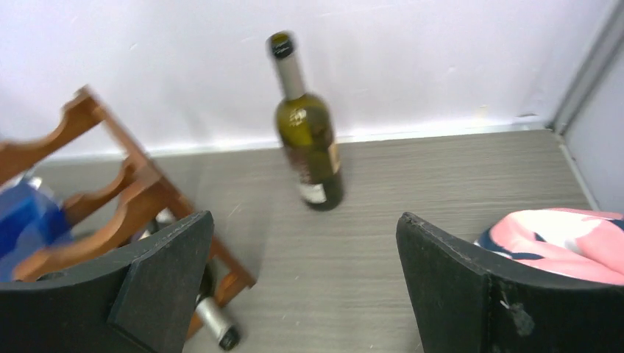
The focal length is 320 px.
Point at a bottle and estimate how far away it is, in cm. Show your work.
Position in the image: (302, 113)
Opposite edges: (277, 130), (328, 113)
Apparent span = √((328 − 277)² + (130 − 113)²) = 54 px
Physical span ≈ 6.8 cm
Distance from the camera = focal length × physical span ÷ apparent span = 320 × 6.8 ÷ 54 = 40.3 cm
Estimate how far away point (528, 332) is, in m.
0.061
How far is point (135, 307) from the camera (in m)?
0.085
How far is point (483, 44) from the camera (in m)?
0.470
